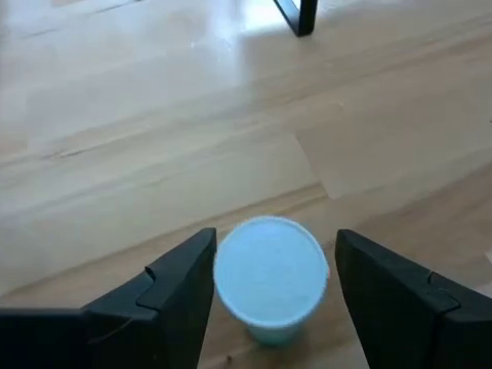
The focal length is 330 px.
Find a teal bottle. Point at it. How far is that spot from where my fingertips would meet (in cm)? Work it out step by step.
Where the fingertips would meet: pixel (282, 245), depth: about 11.0 cm
Teal bottle: pixel (271, 276), depth: about 7.3 cm
Forward = object depth - fingertip depth = 7.3 - 11.0 = -3.7 cm
Right of the fingertips: about -0.6 cm
Down from the fingertips: about 0.1 cm
Straight-line distance = sqrt(forward^2 + right^2 + down^2) = sqrt((-3.7)^2 + (-0.6)^2 + 0.1^2) = 3.7 cm
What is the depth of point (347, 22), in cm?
21.0
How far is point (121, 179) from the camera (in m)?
0.162
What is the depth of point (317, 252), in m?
0.077
